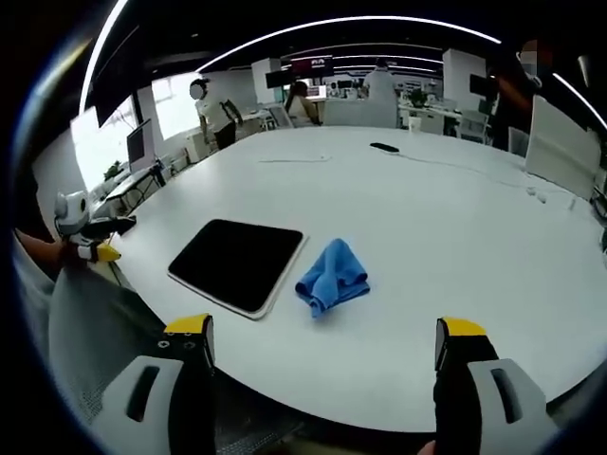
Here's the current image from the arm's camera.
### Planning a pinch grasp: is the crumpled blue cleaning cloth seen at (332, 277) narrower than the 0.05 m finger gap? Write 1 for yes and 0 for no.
0

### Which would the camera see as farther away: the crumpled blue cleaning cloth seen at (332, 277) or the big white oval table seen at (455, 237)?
big white oval table

